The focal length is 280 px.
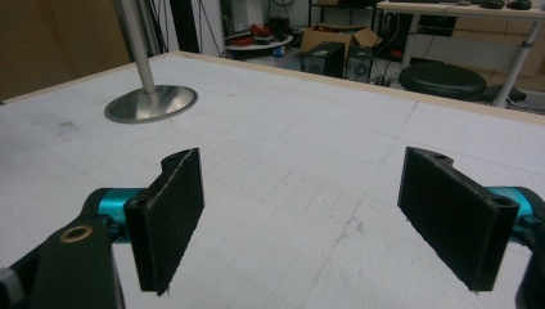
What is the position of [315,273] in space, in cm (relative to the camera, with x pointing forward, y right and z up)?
(19.9, 3.1, -8.5)

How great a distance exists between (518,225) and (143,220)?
0.293 feet

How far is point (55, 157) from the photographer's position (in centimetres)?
33.9

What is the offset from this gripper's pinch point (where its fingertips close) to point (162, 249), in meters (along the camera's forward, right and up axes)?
(-0.041, -0.037, -0.016)

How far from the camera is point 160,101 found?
1.457 feet

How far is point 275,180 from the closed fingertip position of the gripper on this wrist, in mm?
176

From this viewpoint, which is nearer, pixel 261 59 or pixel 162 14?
pixel 162 14

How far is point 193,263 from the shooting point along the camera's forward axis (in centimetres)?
21.1

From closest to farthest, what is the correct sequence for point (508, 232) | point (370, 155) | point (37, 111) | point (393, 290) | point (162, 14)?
point (508, 232)
point (393, 290)
point (370, 155)
point (37, 111)
point (162, 14)

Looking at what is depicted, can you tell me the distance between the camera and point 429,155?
89mm

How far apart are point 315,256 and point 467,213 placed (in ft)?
0.511

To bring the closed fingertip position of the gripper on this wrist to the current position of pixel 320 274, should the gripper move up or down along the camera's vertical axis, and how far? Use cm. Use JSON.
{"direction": "down", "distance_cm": 7.7}

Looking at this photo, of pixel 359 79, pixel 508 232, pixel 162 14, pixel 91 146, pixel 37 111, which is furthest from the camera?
pixel 359 79

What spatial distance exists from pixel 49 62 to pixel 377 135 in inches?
73.18

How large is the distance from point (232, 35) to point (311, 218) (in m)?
3.313

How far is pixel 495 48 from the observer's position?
149.2 centimetres

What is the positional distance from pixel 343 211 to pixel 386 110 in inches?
9.02

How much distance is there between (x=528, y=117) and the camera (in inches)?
14.94

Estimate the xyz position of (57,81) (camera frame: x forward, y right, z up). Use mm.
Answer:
(1587, -1231, 421)

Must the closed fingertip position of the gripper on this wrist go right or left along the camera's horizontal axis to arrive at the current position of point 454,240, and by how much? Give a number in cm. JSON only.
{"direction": "right", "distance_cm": 4.0}

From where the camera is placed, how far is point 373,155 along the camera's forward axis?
318 millimetres

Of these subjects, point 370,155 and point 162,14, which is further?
point 162,14

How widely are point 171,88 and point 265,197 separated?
1.037 feet

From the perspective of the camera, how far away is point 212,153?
33.4 centimetres

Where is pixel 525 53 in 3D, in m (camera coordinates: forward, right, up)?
(1.416, 1.293, 0.518)

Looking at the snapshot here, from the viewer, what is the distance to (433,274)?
0.195 m

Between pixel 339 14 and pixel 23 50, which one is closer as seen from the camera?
pixel 23 50
